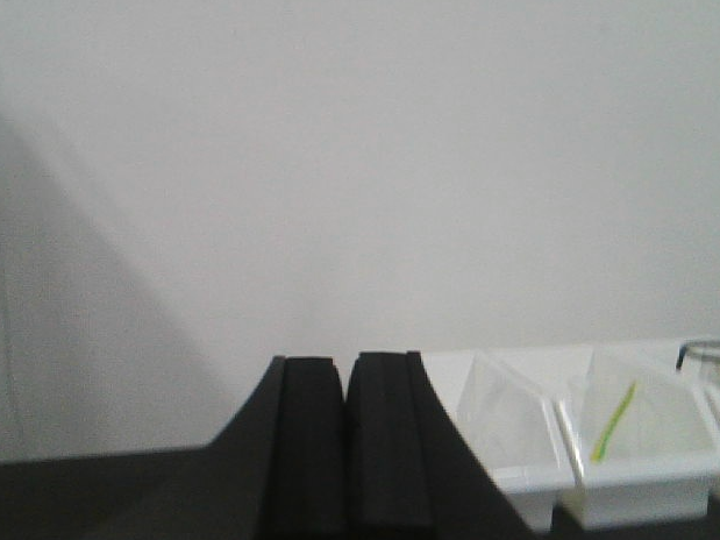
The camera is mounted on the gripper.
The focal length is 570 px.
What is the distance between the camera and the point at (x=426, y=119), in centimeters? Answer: Looks like 78.7 cm.
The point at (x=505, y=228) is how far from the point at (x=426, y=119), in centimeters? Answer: It comes to 19.2 cm.
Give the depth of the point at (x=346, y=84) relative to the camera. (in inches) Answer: Close to 30.1 in.
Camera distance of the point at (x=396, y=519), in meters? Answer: About 0.072 m from the camera.
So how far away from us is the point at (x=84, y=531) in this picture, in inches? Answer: Approximately 22.1 in.
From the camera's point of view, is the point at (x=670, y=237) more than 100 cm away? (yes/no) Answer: no
